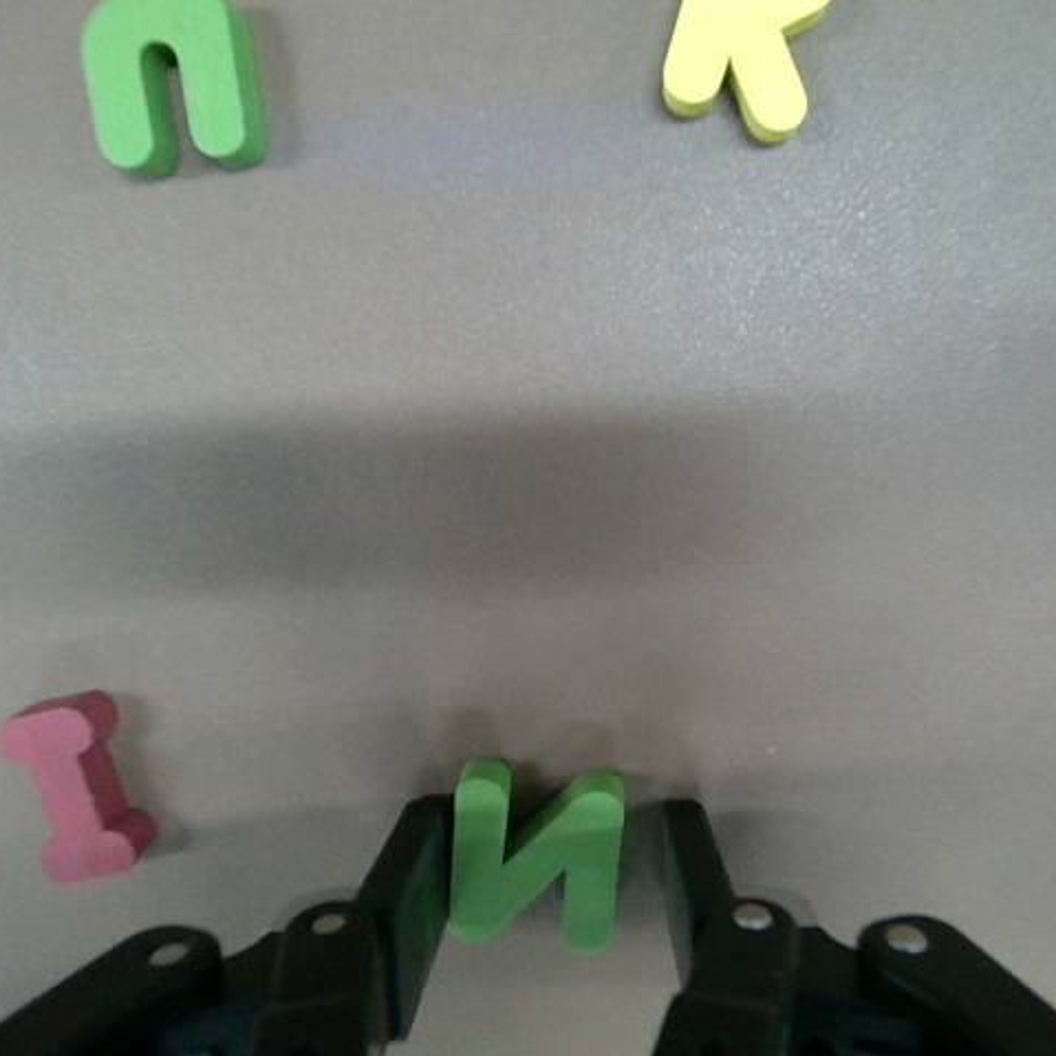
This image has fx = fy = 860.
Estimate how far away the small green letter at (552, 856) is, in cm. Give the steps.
True size ≈ 2.8 cm
Endpoints: (454, 847), (617, 863)
Size in the image = √((617 − 454)² + (863 − 847)²) = 164 px
Depth = focal length × true size / size in the image = 860 × 2.8 / 164 = 14.7 cm
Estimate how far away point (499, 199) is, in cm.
13.5
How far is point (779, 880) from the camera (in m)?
0.155
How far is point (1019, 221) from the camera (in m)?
0.133
